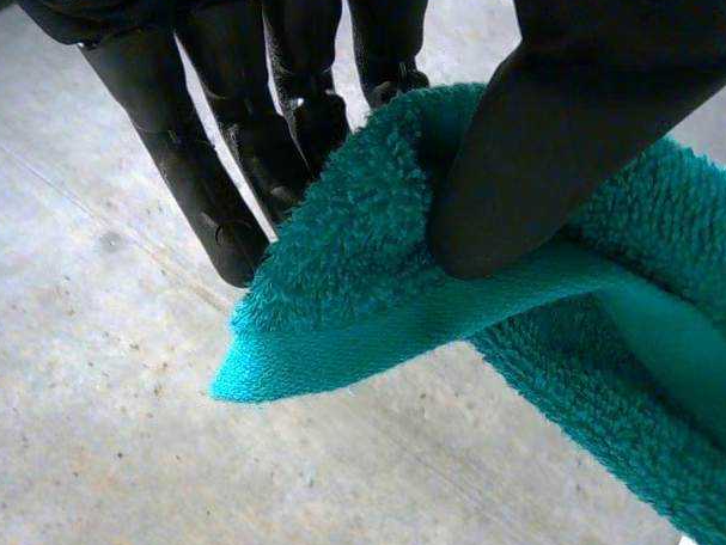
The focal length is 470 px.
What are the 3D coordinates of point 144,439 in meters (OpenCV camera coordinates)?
(-0.332, 0.254, 0.710)

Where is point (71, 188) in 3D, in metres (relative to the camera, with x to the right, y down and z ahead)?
(-0.567, -0.164, 0.915)

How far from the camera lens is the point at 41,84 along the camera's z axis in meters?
1.035

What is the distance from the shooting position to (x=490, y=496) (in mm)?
696

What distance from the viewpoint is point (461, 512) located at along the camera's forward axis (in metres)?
0.684

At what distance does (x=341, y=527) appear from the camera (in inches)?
26.23

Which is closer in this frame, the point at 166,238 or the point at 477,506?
the point at 477,506

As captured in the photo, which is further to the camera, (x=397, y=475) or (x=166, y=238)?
(x=166, y=238)

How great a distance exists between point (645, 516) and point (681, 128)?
2.881ft

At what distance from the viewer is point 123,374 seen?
755 mm

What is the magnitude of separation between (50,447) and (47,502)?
0.076m

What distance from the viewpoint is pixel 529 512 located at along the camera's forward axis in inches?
27.07

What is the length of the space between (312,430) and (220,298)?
280 millimetres

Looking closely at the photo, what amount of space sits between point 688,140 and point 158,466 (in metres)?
1.277

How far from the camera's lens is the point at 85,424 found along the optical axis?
71.5 centimetres

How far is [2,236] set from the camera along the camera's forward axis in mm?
863

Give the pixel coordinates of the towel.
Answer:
[380, 287]
